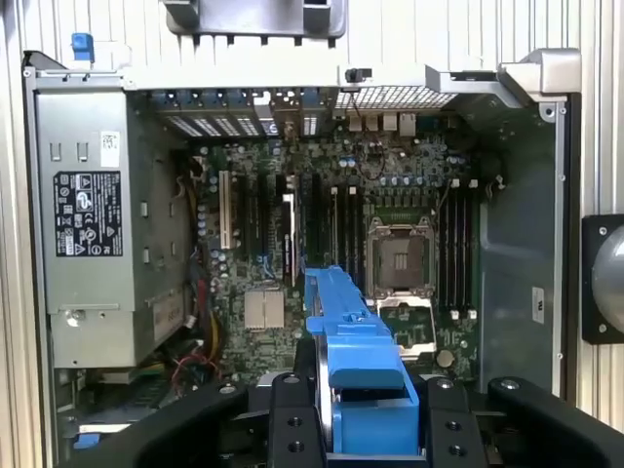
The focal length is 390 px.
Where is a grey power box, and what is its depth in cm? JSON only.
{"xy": [115, 224], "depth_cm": 29.0}
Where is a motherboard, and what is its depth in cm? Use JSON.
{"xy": [375, 204], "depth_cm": 44.1}
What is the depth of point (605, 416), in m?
0.481
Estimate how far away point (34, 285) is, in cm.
29.0
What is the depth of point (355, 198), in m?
0.437
